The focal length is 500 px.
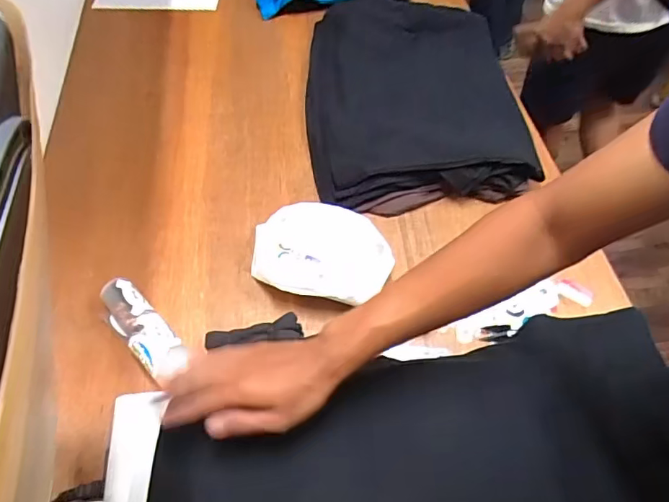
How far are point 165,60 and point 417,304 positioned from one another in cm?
88.0

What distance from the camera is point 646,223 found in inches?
15.42

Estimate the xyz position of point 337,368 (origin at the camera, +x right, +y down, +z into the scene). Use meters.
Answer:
(0.002, 0.113, 0.477)

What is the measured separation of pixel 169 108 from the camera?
3.074ft

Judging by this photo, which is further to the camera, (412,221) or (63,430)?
(412,221)

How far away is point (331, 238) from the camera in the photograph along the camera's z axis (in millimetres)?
760

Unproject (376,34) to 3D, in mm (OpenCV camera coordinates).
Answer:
(86, -443, 1028)

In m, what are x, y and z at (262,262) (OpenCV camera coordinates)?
(-0.108, 0.018, 0.741)

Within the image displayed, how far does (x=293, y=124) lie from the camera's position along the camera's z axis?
3.109 feet

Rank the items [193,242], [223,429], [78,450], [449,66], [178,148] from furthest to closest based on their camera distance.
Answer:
[449,66]
[178,148]
[193,242]
[78,450]
[223,429]

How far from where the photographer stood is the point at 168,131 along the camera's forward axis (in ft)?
2.97

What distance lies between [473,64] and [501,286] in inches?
30.25

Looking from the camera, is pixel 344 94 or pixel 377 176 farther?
pixel 344 94

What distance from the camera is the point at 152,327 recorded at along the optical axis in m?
0.65

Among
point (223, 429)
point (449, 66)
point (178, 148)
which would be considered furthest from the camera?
point (449, 66)

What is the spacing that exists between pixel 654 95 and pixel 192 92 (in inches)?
79.70

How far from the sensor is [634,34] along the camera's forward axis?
1.11 meters

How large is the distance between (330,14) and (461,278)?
2.657ft

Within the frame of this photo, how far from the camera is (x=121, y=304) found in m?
0.68

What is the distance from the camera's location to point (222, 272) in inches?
29.50

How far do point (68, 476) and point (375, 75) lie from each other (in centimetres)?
89.7

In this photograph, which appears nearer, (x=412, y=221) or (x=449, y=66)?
(x=412, y=221)

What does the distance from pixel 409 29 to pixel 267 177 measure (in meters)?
0.45
